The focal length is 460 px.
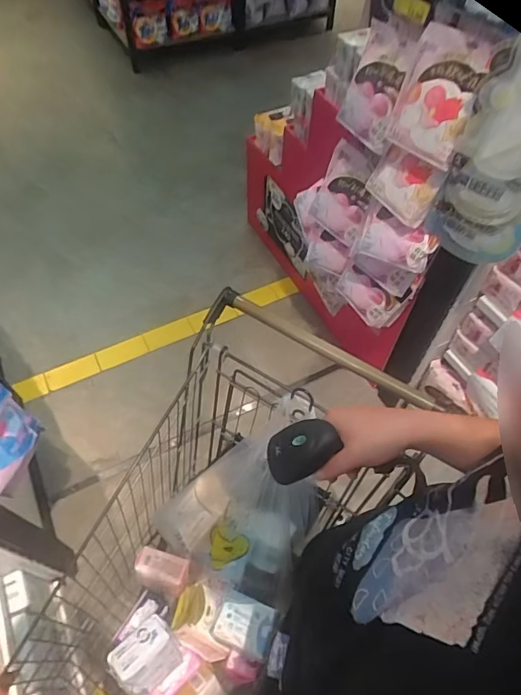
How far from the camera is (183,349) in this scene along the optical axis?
2002 mm

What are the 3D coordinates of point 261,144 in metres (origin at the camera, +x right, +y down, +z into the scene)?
(0.004, -0.872, 1.958)

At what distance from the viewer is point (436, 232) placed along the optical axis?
110.9 cm

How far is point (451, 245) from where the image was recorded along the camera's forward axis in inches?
43.59

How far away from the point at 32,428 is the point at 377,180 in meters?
0.979

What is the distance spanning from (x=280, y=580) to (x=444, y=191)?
0.930 m

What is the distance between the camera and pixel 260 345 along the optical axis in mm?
2107

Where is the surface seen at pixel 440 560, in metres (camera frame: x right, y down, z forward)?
(0.140, 0.165, 0.354)

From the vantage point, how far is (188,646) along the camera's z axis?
934mm

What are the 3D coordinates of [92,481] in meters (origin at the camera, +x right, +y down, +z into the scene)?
(-0.623, 0.494, 1.686)

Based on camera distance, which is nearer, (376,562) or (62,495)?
(376,562)

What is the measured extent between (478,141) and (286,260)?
1390mm

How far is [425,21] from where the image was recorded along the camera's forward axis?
1039 millimetres

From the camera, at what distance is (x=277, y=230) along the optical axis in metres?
2.161

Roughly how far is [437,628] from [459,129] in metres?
0.982

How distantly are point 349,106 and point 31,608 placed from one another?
59.70 inches

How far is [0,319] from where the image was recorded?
2.021 metres

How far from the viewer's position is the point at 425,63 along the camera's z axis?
98.3cm

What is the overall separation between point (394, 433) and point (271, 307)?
1.640m

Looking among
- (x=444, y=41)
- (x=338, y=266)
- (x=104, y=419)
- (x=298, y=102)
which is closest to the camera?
(x=444, y=41)

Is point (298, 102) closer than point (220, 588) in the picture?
No

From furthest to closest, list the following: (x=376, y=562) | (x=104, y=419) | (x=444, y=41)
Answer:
(x=104, y=419), (x=444, y=41), (x=376, y=562)

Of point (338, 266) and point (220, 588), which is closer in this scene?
point (220, 588)
